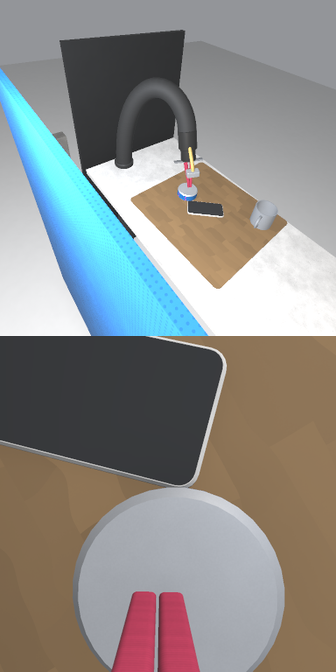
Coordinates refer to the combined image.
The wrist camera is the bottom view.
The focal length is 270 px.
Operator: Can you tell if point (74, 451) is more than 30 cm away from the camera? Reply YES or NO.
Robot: NO
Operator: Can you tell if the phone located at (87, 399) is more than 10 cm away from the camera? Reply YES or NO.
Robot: YES
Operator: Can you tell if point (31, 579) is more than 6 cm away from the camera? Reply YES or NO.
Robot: YES
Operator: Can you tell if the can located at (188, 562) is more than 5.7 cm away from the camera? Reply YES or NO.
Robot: YES
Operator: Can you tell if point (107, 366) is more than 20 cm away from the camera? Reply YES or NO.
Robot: NO
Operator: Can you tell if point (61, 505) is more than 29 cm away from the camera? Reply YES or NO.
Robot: NO
